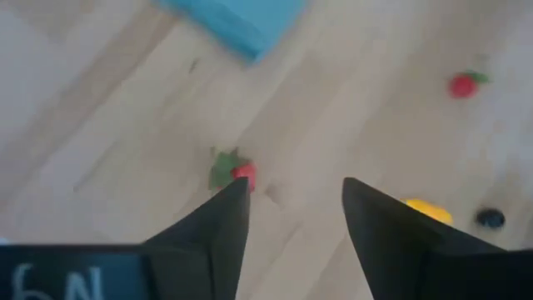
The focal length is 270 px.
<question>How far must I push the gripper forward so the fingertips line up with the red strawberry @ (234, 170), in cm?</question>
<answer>10.7 centimetres</answer>
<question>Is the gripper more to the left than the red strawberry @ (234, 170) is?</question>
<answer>No</answer>
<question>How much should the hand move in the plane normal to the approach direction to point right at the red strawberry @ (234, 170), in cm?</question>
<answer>3.7 centimetres left, 3.8 centimetres down</answer>
